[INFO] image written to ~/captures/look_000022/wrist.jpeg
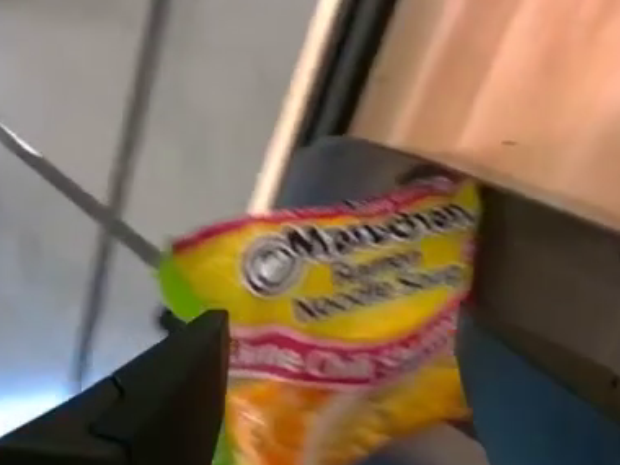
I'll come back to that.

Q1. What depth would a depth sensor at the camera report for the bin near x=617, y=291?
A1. 21 cm

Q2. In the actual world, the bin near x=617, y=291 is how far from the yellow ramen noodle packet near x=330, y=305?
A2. 12 cm

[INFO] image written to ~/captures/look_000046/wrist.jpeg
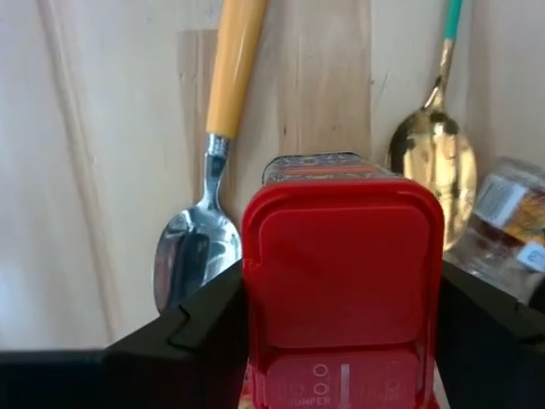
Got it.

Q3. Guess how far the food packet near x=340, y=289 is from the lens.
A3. 8 cm

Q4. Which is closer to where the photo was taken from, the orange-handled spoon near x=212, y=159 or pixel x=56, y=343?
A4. the orange-handled spoon near x=212, y=159

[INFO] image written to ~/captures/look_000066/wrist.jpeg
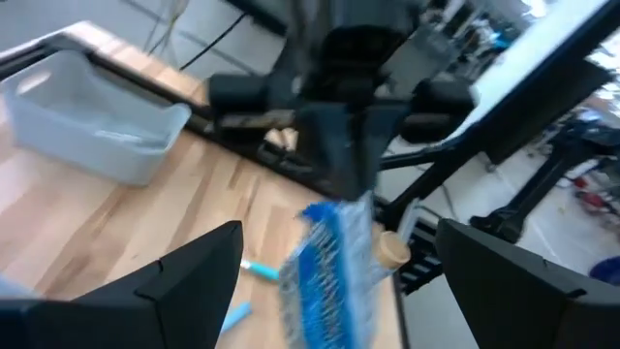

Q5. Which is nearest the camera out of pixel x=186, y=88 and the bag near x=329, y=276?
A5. the bag near x=329, y=276

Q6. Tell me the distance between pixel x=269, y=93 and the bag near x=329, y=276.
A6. 12 cm

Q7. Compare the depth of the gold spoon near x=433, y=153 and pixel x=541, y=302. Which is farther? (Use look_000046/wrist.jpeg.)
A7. pixel x=541, y=302

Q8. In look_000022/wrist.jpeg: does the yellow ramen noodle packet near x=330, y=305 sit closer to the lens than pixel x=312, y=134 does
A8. yes

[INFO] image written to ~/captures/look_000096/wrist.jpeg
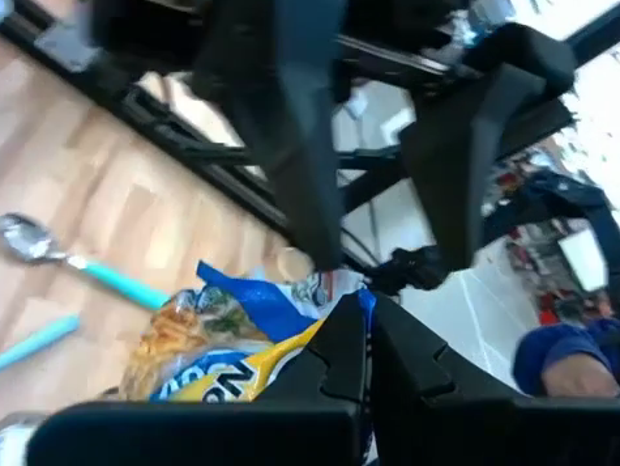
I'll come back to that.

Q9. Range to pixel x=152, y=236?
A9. 52 cm

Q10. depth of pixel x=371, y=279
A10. 88 cm

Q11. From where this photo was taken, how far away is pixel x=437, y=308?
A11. 327 cm

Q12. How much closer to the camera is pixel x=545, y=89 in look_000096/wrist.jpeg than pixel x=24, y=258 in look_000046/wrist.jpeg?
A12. 3 cm

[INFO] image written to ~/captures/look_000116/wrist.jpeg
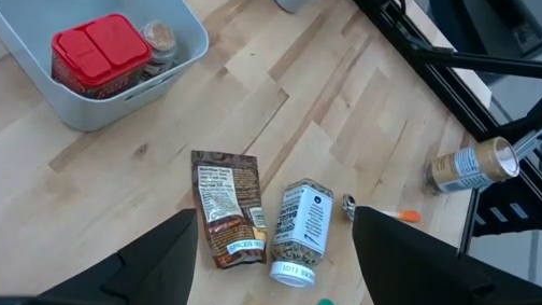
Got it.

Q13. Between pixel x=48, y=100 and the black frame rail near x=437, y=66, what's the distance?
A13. 64 cm

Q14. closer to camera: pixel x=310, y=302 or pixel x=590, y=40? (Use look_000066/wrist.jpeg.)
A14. pixel x=310, y=302

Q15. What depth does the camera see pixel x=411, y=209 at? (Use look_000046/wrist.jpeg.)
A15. 8 cm

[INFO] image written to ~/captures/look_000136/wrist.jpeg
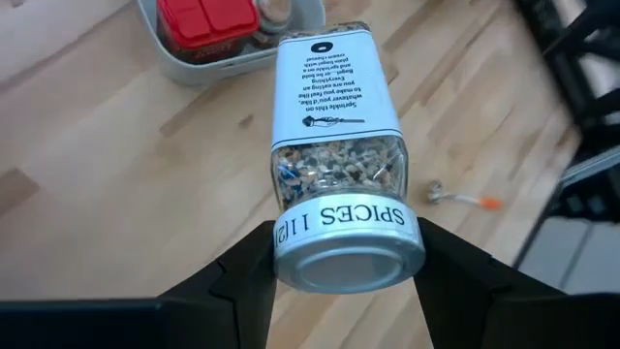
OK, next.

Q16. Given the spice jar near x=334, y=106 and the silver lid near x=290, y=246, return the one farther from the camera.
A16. the spice jar

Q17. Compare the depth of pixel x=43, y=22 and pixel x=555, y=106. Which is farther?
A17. pixel x=555, y=106

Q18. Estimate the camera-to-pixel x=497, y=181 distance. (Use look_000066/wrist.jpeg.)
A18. 414 cm

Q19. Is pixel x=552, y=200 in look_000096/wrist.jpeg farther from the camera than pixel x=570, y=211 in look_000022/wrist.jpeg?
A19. yes

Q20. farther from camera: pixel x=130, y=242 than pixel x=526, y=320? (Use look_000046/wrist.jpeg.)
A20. yes

